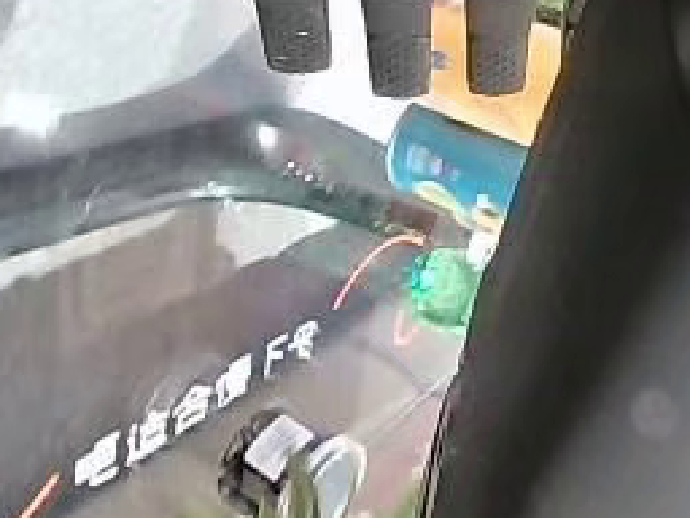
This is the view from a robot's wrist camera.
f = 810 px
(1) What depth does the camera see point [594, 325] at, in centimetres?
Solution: Looks like 6.2 centimetres.
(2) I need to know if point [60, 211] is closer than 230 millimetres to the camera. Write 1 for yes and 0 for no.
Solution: 0
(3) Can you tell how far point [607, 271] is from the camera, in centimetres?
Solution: Approximately 5.9 centimetres.
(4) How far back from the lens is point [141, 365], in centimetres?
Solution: The depth is 43.2 centimetres.
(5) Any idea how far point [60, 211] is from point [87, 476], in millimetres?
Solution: The distance is about 155 millimetres.
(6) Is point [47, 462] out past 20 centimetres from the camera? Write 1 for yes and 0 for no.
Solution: 1
